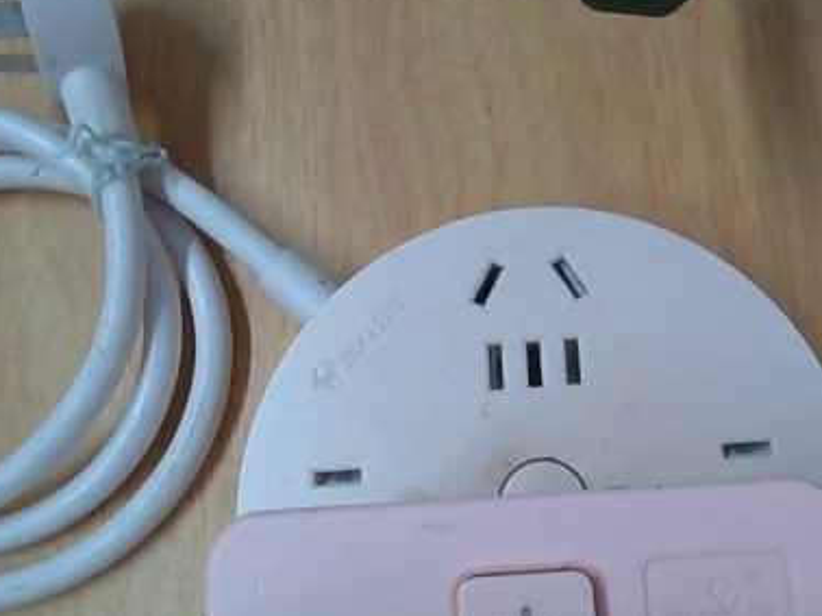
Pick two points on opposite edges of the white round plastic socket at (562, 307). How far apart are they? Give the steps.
Actual size ≈ 4.5 cm
Edges: (552, 477), (569, 210)
Apparent size = √((569 - 552)² + (477 - 210)²) = 268 px
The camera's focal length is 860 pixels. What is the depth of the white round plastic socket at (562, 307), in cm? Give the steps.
Distance = focal length × actual size / apparent size = 860 × 4.5 / 268 = 14.4 cm
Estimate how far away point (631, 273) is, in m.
0.14
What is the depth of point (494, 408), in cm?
13.9
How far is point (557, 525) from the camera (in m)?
0.08
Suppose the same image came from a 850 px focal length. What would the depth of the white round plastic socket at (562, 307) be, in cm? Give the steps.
Distance = focal length × actual size / apparent size = 850 × 4.5 / 268 = 14.3 cm
